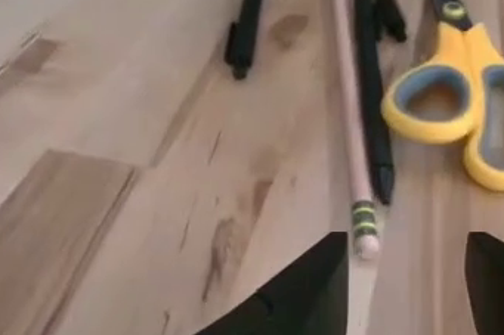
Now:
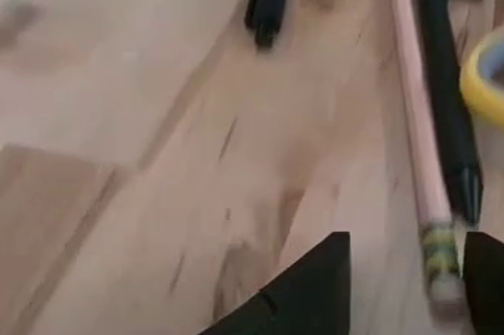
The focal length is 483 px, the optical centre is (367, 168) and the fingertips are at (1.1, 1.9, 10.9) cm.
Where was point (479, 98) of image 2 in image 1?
[393, 119]
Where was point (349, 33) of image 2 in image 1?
[304, 65]
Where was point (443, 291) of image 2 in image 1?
[363, 243]
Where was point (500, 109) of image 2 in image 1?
[407, 127]
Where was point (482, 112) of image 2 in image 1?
[395, 129]
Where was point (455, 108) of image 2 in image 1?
[379, 123]
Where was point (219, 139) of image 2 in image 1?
[208, 146]
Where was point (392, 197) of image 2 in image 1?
[332, 184]
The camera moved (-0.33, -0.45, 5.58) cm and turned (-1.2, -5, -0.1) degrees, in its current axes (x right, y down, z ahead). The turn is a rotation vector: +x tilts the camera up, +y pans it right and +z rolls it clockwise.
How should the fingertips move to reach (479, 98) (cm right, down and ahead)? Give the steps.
In image 1: (393, 119)
Lens distortion: small
Corrected for the turn = (393, 119) rotated by (1.2, 5, 0.1) degrees = (436, 108)
Parallax in x = 436 - 479 = -43 px
Pixels from centre = 436 - 367 = 69 px
Depth = (focal length * move right - pixels from centre * move ahead) / parallax = (483 * (-0.33) - 69 * 5.58) / (-43) = (-159.39 - 385.02) / (-43) = -544.41 / (-43) = 12.7 cm
Right of the camera = (x - centre x) * depth / focal length = (479 - 367) * 12.7 / 483 = 2.9 cm
Down from the camera = (y - centre y) * depth / focal length = (98 - 168) * 12.7 / 483 = -1.8 cm
Offset = (right, down, depth) - fingertips = (2.9, -1.8, 12.7) - (1.1, 1.9, 10.9) = (1.8, -3.7, 1.8) cm
Between the fingers? no
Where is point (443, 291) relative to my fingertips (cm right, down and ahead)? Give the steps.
In image 1: (363, 243)
Lens distortion: small
Corrected for the turn = (363, 243) rotated by (1.2, 5, 0.1) degrees = (405, 233)
Parallax in y = 233 - 291 = -58 px
Pixels from centre = 233 - 168 = 65 px
Depth = (focal length * move down - pixels from centre * move ahead) / parallax = (483 * (-0.45) - 65 * 5.58) / (-58) = (-217.35 - 362.7) / (-58) = -580.05 / (-58) = 10.0 cm
Right of the camera = (x - centre x) * depth / focal length = (443 - 367) * 10.0 / 483 = 1.6 cm
Down from the camera = (y - centre y) * depth / focal length = (291 - 168) * 10.0 / 483 = 2.5 cm
Offset = (right, down, depth) - fingertips = (1.6, 2.5, 10.0) - (1.1, 1.9, 10.9) = (0.5, 0.6, -0.9) cm
Between the fingers? yes
